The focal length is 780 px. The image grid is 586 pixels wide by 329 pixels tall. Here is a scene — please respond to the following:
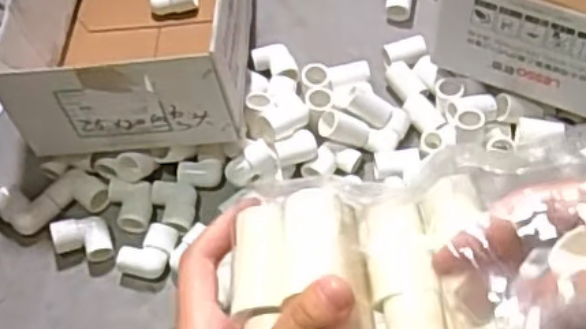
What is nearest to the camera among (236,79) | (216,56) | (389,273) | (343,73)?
(389,273)

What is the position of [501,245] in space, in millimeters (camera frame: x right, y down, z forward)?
(78, 30, 285)

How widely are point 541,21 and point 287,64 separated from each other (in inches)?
11.68

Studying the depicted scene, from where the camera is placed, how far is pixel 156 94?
75.2 centimetres

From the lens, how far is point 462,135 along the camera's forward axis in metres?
0.82

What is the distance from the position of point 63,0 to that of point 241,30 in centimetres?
24.1

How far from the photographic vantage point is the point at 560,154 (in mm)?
814

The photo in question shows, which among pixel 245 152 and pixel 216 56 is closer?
pixel 216 56

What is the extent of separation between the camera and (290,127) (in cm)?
83.6

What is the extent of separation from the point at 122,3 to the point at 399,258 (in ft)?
2.38

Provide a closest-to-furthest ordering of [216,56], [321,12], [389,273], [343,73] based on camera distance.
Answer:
[389,273] < [216,56] < [343,73] < [321,12]

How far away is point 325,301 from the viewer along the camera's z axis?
29.4cm

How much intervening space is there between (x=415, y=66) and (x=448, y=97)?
0.06m

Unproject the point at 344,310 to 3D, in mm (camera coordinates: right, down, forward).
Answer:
(20, 56, 295)

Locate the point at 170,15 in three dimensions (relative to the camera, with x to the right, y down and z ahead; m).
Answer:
(-0.144, -0.176, 0.941)

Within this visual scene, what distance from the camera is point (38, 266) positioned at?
82.0cm

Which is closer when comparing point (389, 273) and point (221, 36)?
point (389, 273)

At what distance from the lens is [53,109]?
77.3 cm

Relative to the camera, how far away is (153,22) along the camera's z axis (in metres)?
0.95

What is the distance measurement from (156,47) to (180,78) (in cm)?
19.6

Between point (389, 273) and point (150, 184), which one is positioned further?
point (150, 184)

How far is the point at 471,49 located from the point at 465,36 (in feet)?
0.06

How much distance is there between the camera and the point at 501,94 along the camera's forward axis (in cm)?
84.1
